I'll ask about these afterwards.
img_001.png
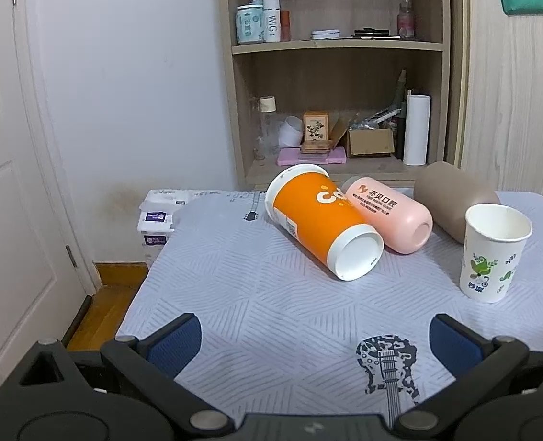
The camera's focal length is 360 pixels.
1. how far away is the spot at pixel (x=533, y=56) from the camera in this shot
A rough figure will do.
55 centimetres
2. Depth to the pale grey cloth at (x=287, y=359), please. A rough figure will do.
27 centimetres
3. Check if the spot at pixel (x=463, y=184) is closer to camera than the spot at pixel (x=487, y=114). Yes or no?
yes
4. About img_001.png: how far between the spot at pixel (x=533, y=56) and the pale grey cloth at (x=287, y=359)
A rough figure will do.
77 centimetres
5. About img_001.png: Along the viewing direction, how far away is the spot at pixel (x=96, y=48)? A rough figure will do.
106 centimetres
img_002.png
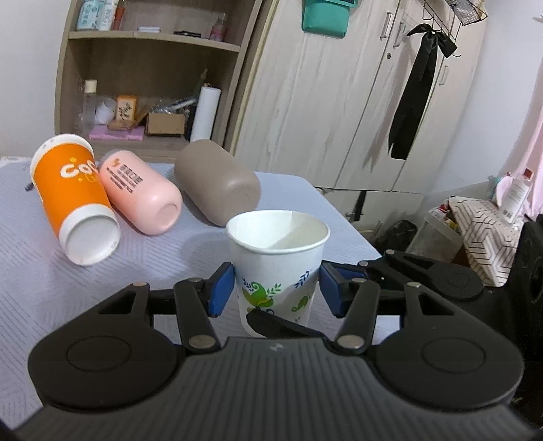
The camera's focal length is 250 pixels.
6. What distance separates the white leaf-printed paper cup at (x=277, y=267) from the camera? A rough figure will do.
12 centimetres
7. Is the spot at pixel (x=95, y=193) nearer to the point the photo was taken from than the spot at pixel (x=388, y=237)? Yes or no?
yes
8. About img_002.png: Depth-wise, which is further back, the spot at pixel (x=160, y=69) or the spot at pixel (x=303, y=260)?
the spot at pixel (x=160, y=69)
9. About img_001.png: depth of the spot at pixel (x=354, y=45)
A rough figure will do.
68 centimetres
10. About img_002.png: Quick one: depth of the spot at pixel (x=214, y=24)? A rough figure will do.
69 centimetres
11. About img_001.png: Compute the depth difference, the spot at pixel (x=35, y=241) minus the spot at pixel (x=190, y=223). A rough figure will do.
65 centimetres
